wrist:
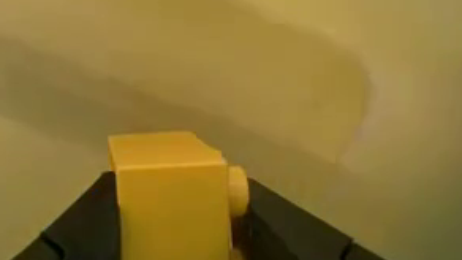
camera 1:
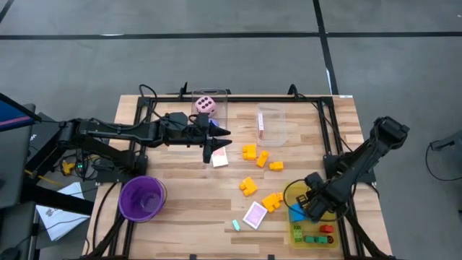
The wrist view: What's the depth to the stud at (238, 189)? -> approx. 3.8in
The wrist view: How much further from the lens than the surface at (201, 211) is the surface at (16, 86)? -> approx. 1.4in
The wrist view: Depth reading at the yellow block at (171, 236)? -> approx. 3.5in
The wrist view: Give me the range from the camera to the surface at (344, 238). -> approx. 3.2in
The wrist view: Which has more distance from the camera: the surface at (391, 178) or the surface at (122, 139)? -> the surface at (391, 178)
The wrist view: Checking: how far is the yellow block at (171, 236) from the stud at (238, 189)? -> approx. 0.6in
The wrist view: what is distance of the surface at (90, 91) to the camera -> approx. 5.2in
